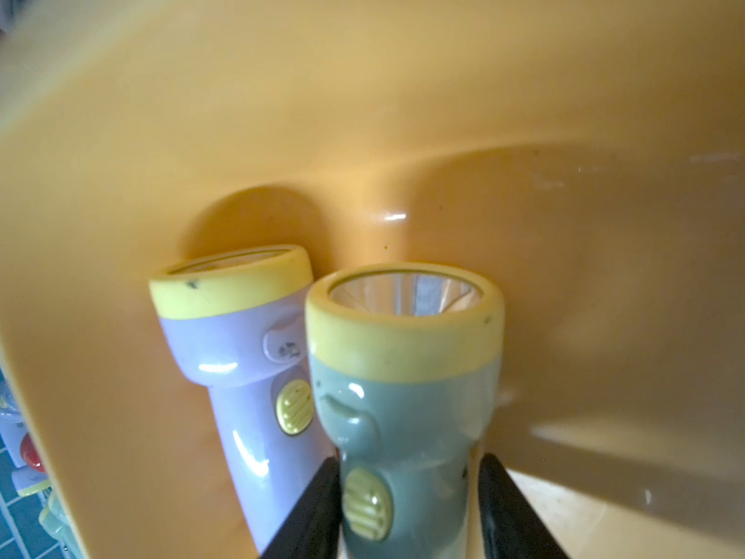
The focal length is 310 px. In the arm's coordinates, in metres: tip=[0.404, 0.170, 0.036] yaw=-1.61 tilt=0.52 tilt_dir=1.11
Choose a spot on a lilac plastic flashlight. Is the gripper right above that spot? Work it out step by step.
Lilac plastic flashlight: at (229, 299)
Where the gripper would land: (404, 469)
Error right in the picture ≈ -0.042 m
Error up in the picture ≈ 0.048 m
Picture right, in the arm's axes = (cos(yaw), sin(yaw)) = (cos(-1.61), sin(-1.61)) = (-0.039, -0.999)
Picture up, in the arm's axes = (-sin(yaw), cos(yaw)) = (0.999, -0.039)
Move = error right · picture right + error up · picture up = -0.042 · (-0.039, -0.999) + 0.048 · (0.999, -0.039) = (0.050, 0.040) m
Target = tip + move = (0.404, 0.170) + (0.050, 0.040) = (0.454, 0.210) m
Length of the move = √(0.050² + 0.040²) = 0.064 m
Lined up (within 0.02 m)? 0.064 ≥ 0.02, so no
